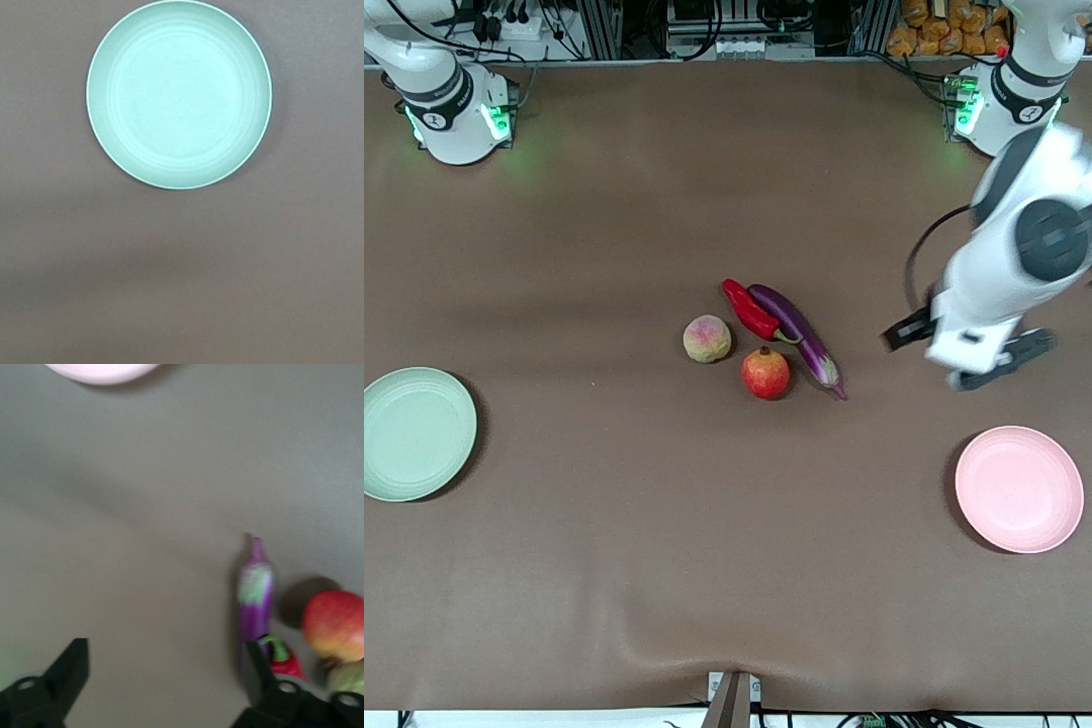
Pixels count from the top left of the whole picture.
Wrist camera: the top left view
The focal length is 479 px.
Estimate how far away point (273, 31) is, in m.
0.584
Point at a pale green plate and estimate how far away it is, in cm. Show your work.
Location: (178, 95)
Endpoints: (112, 27), (246, 161)
Size in pixels = sqrt((246 - 112)^2 + (161 - 27)^2) = 190 px
Actual size ≈ 22.9 cm
Distance = focal length * actual size / size in pixels = 479 * 22.9 / 190 = 57.7 cm
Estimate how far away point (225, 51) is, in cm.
58.6
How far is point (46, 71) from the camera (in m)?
0.600
